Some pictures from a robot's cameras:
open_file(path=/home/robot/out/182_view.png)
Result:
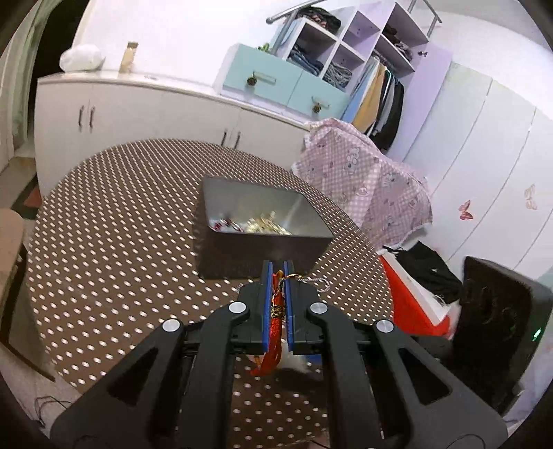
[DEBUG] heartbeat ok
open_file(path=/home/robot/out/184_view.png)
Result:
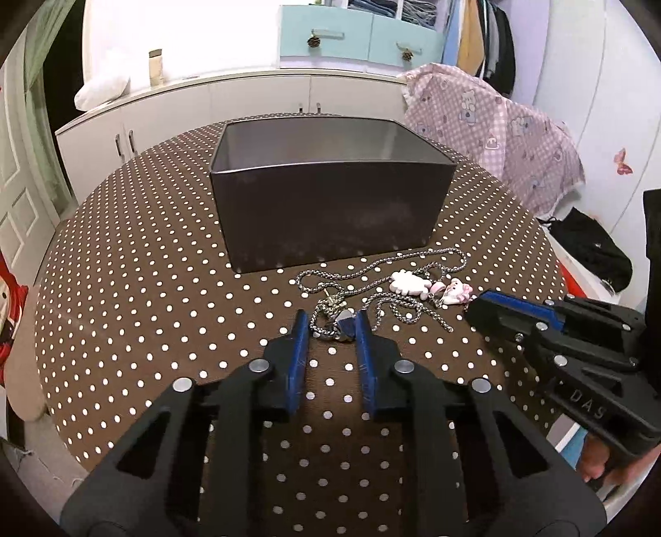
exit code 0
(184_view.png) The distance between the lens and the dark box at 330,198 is 12.9 cm.
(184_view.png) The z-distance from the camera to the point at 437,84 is 77.5 cm.
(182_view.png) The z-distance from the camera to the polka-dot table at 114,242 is 17.5 cm.
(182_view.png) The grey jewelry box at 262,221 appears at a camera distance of 29.6 cm.
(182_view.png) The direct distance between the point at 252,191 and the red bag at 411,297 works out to 110.3 cm.
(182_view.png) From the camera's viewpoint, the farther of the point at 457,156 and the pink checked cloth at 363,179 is the point at 457,156.
